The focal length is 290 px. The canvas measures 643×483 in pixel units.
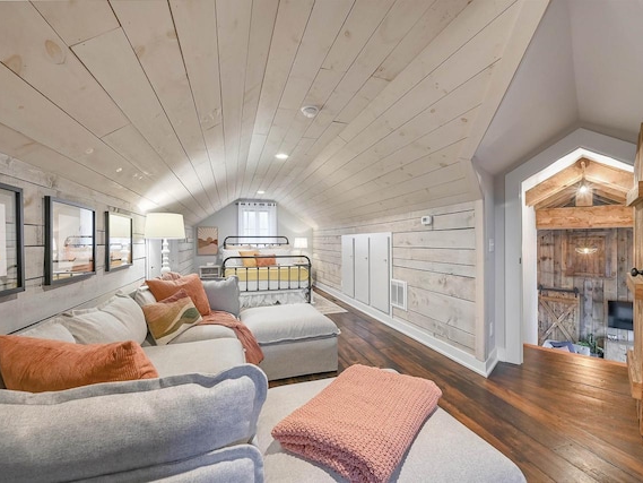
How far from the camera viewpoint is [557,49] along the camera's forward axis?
161 cm

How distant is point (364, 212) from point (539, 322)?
15.9 ft

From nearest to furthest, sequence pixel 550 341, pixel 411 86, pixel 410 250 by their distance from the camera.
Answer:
pixel 411 86, pixel 410 250, pixel 550 341

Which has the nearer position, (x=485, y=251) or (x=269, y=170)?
(x=485, y=251)

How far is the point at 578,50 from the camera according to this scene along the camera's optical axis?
5.42 feet

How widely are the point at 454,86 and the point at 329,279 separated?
4.99 meters

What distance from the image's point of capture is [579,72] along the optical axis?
184cm

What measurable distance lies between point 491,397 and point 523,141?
6.77ft

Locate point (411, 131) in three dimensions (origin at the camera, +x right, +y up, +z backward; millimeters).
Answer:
(714, 866, -2276)

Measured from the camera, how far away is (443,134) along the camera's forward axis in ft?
7.02

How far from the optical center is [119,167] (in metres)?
1.94

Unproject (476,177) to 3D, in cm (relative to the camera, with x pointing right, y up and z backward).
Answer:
(127, 53, -236)

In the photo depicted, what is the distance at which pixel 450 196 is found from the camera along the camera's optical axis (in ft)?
9.09

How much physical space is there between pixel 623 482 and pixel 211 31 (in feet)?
9.23

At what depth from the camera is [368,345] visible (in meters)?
3.19

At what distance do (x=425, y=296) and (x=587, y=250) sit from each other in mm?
4625

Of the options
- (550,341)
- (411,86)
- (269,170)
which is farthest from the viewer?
(550,341)

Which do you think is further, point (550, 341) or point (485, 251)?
point (550, 341)

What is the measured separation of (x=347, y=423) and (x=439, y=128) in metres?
2.01

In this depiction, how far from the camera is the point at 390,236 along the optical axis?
3937 mm

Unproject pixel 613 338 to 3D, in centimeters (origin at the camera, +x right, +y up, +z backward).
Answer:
(553, -184, -545)

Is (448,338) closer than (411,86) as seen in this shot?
No

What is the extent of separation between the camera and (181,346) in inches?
74.5
